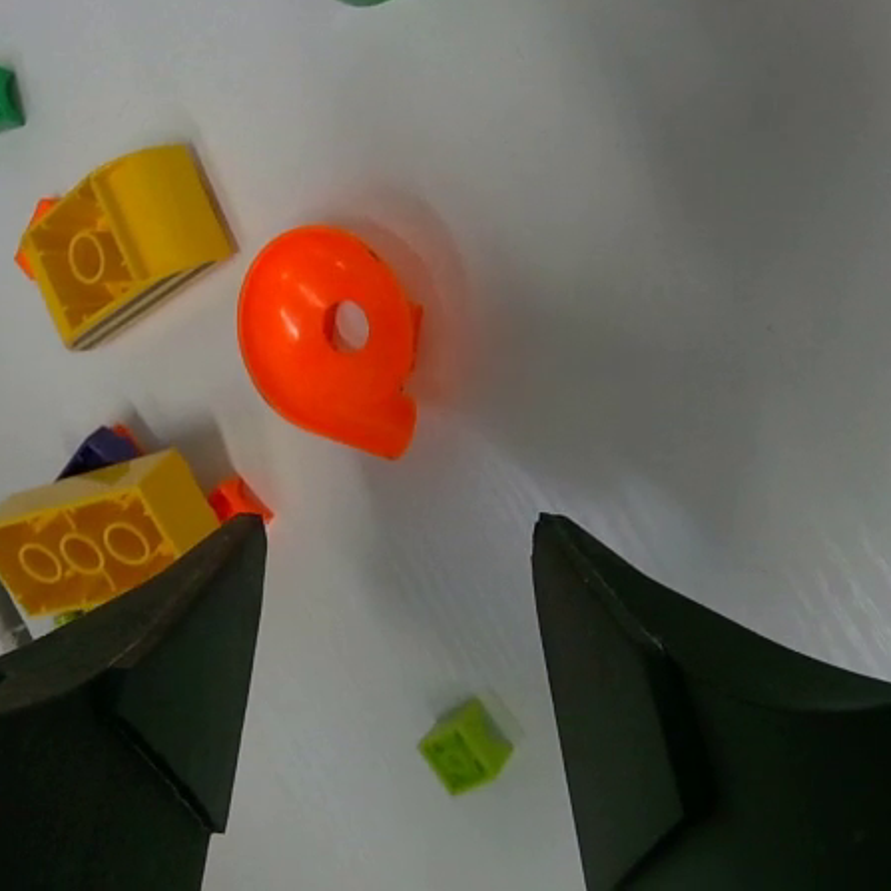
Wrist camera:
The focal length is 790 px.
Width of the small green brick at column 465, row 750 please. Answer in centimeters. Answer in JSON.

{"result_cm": 1.9}

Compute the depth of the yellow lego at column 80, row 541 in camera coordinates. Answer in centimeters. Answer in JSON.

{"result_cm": 20.3}

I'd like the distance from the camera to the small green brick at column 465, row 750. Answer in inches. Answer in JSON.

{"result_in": 7.6}

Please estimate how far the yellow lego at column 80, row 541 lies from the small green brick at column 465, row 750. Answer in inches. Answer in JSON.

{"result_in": 4.4}

